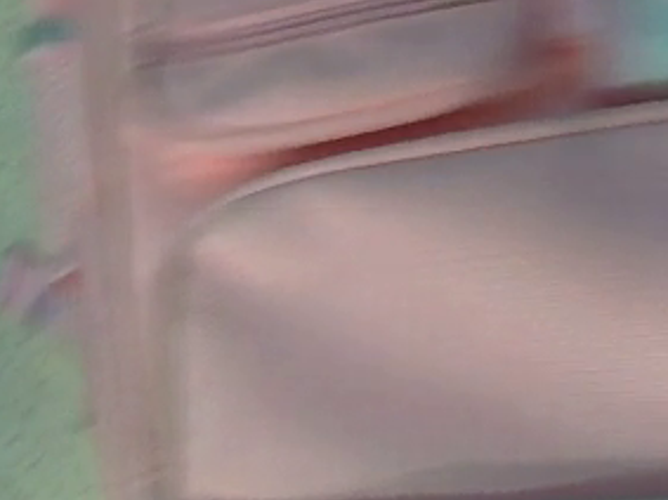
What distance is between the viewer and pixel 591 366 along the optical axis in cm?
19.9

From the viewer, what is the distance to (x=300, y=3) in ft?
0.846

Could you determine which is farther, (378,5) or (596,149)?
(378,5)

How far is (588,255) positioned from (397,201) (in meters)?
0.047

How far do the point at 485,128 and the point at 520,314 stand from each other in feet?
0.159

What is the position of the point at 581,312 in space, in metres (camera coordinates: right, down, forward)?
(0.055, 0.014, 0.204)

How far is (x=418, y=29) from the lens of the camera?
0.240 m

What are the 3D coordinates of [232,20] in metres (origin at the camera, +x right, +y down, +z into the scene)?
(-0.027, -0.062, 0.264)

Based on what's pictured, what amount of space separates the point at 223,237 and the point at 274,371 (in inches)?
1.46

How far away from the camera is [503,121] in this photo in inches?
8.95

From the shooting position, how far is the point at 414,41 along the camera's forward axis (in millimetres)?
239

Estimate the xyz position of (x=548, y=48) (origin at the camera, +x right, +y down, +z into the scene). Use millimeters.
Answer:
(52, -49, 230)

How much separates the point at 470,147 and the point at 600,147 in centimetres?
3.0

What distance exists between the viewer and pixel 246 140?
0.251m

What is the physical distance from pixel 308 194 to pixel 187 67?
59 millimetres

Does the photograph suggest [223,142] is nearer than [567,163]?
No

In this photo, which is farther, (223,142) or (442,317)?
(223,142)

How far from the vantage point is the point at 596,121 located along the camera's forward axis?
22.0 centimetres

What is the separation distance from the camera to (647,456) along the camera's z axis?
19.0cm

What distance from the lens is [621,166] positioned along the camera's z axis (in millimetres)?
213

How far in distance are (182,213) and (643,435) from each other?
0.464ft
